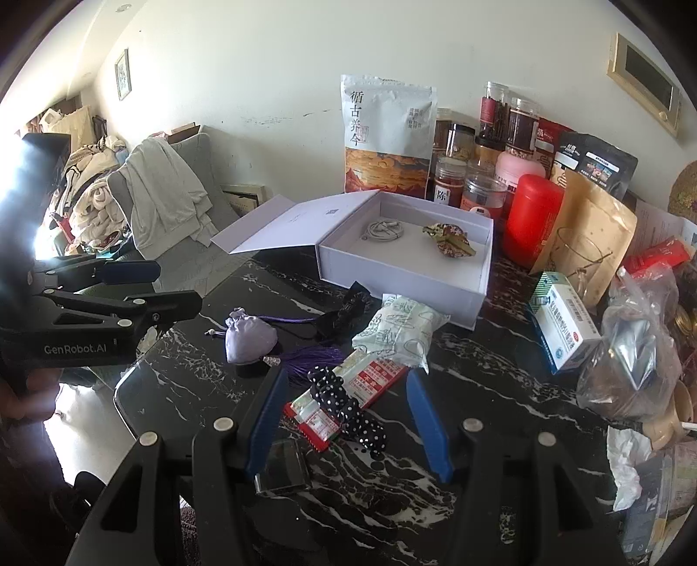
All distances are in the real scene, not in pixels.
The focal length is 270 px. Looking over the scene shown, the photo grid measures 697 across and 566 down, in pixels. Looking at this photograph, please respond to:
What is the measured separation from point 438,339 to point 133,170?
1030mm

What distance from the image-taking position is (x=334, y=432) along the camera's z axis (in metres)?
0.229

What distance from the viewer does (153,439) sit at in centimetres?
6.0

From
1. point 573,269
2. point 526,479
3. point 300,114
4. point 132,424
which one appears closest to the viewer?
point 526,479

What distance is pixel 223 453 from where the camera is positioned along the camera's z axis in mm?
62

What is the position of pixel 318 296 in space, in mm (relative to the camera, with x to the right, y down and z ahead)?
(-39, -6, 372)

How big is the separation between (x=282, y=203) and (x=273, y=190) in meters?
0.421

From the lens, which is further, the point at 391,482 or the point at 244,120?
the point at 244,120

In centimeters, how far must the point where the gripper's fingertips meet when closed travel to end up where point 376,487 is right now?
14.9

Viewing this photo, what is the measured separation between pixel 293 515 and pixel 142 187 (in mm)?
1001

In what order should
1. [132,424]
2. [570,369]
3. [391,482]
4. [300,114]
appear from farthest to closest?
1. [300,114]
2. [570,369]
3. [132,424]
4. [391,482]

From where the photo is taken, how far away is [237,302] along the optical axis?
1.207 feet

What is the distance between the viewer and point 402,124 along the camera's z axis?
40.1cm

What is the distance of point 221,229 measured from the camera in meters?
0.943

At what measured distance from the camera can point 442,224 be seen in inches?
15.47

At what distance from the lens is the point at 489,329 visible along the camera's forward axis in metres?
0.319

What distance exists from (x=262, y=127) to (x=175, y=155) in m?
0.346

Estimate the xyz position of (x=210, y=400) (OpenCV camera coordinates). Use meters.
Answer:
(-0.152, 0.112, 0.258)

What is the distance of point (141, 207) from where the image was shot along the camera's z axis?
26.37 inches

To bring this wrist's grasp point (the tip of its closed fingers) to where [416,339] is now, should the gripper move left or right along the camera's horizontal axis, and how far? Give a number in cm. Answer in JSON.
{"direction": "right", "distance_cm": 6.7}

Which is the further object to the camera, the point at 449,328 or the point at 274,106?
the point at 274,106

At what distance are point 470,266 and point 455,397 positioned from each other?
0.235 metres

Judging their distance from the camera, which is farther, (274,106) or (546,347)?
(274,106)

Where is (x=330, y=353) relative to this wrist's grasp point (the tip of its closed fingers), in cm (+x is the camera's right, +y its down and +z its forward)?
(-1.9, 2.3, 16.8)

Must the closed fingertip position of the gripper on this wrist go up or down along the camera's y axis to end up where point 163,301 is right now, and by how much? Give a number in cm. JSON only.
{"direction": "up", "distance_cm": 3.6}

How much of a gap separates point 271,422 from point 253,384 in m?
0.210

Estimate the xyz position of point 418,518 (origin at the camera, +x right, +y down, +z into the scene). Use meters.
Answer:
(0.063, 0.191, 0.171)
